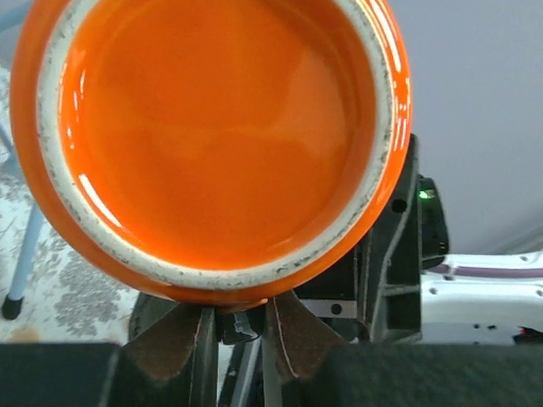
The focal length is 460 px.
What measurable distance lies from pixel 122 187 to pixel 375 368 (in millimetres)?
72

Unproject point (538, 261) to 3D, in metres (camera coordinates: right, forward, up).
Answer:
(0.233, 0.407, -0.051)

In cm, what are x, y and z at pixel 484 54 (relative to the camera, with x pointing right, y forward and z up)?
(27.8, 61.4, 19.5)

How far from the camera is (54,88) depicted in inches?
3.30

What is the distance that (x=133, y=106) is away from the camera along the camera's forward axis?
8.9 centimetres

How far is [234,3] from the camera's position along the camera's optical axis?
87 millimetres

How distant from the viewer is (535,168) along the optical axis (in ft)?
2.345

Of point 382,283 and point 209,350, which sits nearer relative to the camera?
point 209,350

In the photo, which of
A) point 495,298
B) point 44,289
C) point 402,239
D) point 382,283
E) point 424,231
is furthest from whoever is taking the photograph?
point 44,289

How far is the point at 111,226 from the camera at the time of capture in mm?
92

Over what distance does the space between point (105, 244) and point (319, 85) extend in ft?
0.176

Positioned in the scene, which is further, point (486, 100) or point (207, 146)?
point (486, 100)

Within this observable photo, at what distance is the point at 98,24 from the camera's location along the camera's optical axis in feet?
0.272

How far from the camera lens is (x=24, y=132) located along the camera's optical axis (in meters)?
0.086

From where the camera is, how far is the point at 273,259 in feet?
0.320

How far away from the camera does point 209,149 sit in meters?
0.092

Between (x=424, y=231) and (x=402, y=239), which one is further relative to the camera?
(x=424, y=231)

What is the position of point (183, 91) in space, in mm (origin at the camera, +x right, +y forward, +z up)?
(-17, 89, 22)

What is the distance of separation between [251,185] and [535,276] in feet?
1.268

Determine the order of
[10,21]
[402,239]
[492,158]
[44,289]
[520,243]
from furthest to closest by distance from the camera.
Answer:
[520,243] → [492,158] → [44,289] → [10,21] → [402,239]

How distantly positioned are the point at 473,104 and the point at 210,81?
2.143 ft

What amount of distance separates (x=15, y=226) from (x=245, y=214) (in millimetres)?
528

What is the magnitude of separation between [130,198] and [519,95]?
2.223 feet
